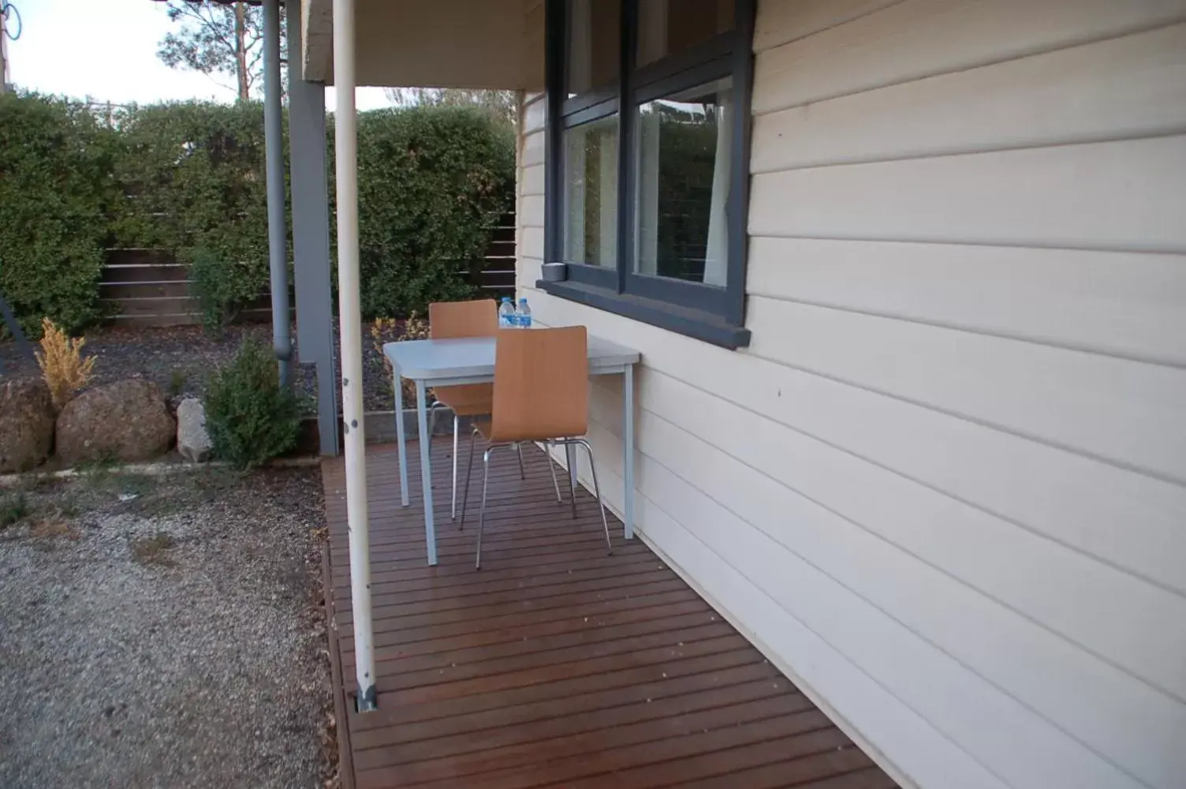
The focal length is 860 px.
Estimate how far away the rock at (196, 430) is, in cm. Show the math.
Edges: (194, 397), (195, 462)
True span ≈ 33.7 cm
Apparent span = √((195 - 194)² + (462 - 397)²) = 65 px
Distance = focal length · true span / apparent span = 860 · 33.7 / 65 = 445.9 cm
